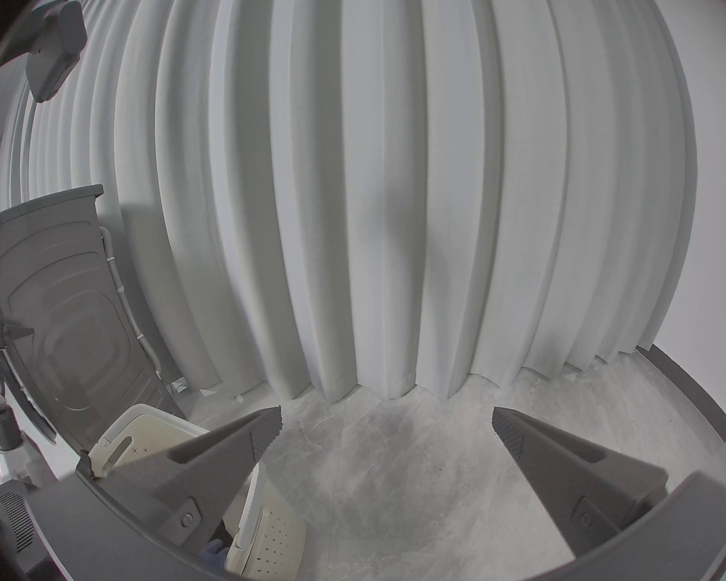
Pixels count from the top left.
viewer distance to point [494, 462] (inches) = 19.0
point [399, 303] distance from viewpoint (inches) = 23.5
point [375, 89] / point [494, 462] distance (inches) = 39.6
